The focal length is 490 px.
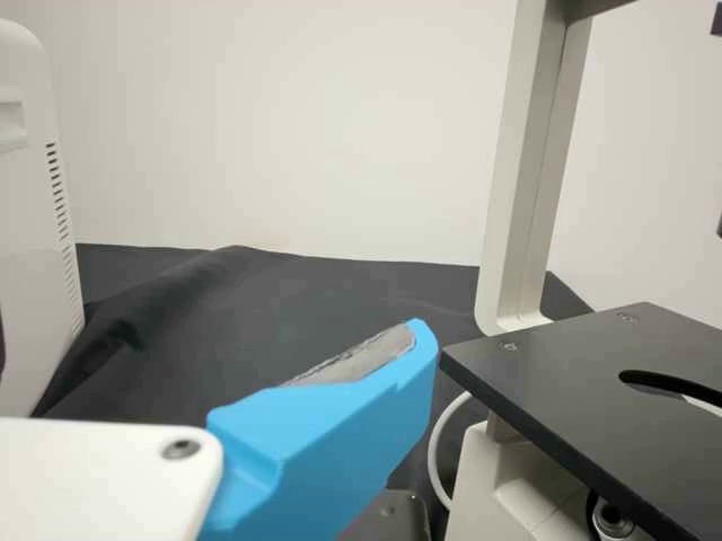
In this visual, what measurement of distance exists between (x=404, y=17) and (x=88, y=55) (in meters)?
0.655

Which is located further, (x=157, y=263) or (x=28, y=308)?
(x=157, y=263)

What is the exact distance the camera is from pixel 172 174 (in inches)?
43.42

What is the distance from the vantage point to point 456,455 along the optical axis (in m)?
0.449

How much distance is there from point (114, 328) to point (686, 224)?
105.4cm

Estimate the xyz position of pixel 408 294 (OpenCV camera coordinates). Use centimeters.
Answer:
(8.6, 4.6, 89.2)

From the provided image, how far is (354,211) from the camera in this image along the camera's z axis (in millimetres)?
1089

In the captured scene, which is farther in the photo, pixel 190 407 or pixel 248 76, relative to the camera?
pixel 248 76

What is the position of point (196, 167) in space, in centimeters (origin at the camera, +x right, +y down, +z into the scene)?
(-36.5, -22.6, 109.2)

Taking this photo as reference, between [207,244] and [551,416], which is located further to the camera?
[207,244]

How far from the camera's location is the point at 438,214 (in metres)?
1.073

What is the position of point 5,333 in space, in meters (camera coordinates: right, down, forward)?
(-0.308, 0.055, 0.429)

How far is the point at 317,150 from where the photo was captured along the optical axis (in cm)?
105.2

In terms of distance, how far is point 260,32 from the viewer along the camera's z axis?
98.6 centimetres

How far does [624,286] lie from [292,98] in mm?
810

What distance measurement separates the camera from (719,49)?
89.6cm

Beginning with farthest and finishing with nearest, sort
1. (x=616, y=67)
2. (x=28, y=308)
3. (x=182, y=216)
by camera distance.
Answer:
(x=182, y=216) → (x=616, y=67) → (x=28, y=308)

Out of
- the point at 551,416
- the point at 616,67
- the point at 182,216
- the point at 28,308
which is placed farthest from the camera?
the point at 182,216

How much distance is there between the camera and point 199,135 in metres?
1.068

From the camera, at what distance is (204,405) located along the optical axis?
0.542 metres

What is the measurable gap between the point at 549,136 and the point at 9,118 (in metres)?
0.453

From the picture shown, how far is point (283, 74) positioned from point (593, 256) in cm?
75.0

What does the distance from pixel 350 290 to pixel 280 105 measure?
1.407ft
